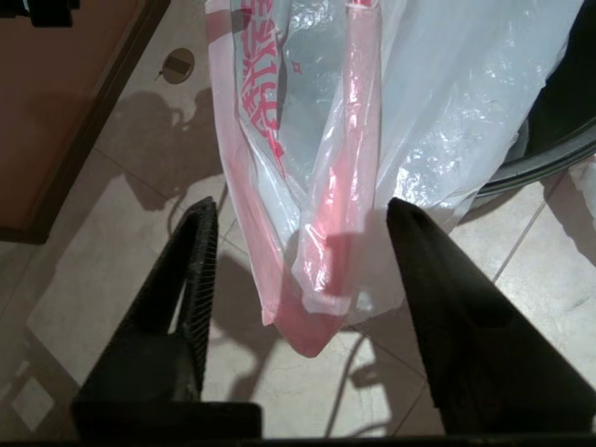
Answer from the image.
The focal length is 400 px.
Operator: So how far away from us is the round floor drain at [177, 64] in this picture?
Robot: 595 millimeters
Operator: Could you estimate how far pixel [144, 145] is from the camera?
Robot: 603 millimeters
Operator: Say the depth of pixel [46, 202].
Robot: 629 millimeters
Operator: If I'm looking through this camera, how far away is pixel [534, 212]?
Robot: 423 millimeters
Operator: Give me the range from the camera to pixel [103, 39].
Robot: 569 millimeters
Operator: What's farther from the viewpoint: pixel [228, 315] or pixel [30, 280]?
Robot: pixel [30, 280]
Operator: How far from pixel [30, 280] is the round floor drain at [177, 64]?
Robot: 438 millimeters
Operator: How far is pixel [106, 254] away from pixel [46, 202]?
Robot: 141 millimeters
